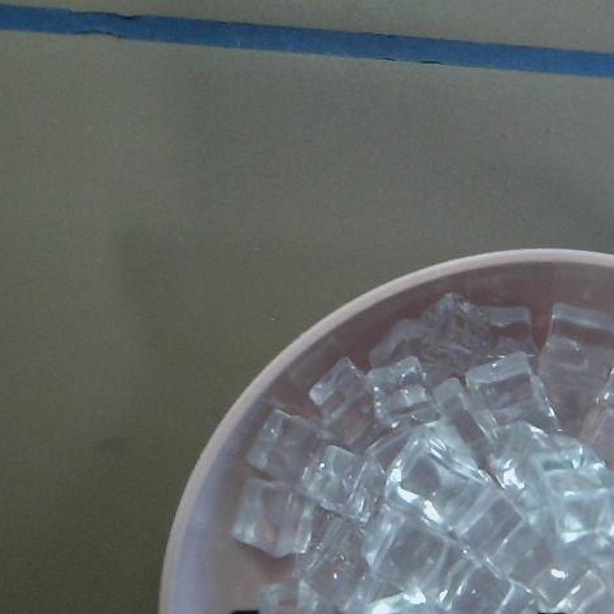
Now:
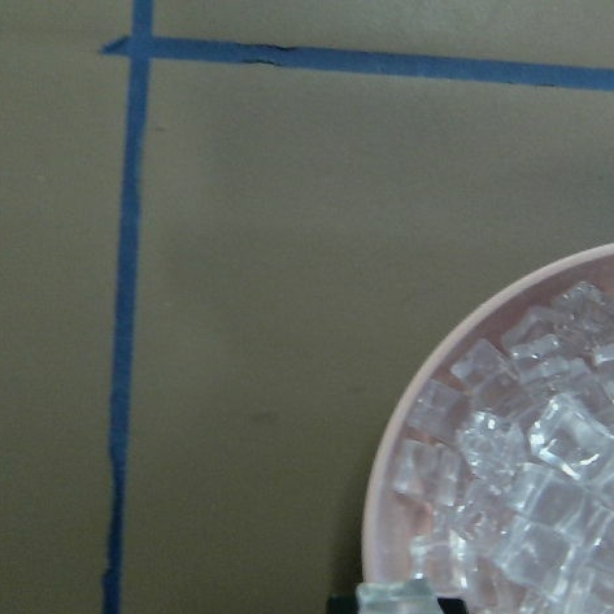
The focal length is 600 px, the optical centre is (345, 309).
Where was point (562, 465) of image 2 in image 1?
[424, 506]
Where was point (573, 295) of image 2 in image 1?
[441, 309]
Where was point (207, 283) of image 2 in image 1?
[39, 291]
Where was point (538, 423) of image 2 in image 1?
[398, 459]
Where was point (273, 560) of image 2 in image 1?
[124, 607]
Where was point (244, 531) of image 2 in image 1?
[90, 575]
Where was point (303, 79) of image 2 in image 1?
[147, 53]
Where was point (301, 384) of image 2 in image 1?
[153, 407]
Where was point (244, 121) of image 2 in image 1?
[79, 101]
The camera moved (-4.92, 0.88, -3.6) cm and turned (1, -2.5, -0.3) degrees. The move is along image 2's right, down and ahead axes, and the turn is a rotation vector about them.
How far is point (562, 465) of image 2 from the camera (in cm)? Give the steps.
Same point in image 1: (424, 506)
Lens distortion: small
Without the rotation = (424, 506) rotated by (-1, 2.5, 0.3) degrees = (450, 520)
Parallax in x = 450 - 562 = -112 px
Pixels from centre = 450 - 345 = 105 px
Depth = (focal length * move right - pixels from centre * move ahead) / parallax = (600 * (-4.92) - 105 * (-3.6)) / (-112) = (-2952 - (-378)) / (-112) = -2574 / (-112) = 23.0 cm
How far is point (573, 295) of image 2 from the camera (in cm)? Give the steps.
Same point in image 1: (441, 309)
Lens distortion: small
Without the rotation = (441, 309) rotated by (-1, 2.5, 0.3) degrees = (468, 320)
Parallax in x = 468 - 573 = -105 px
Pixels from centre = 468 - 345 = 123 px
Depth = (focal length * move right - pixels from centre * move ahead) / parallax = (600 * (-4.92) - 123 * (-3.6)) / (-105) = (-2952 - (-442.8)) / (-105) = -2509.2 / (-105) = 23.9 cm
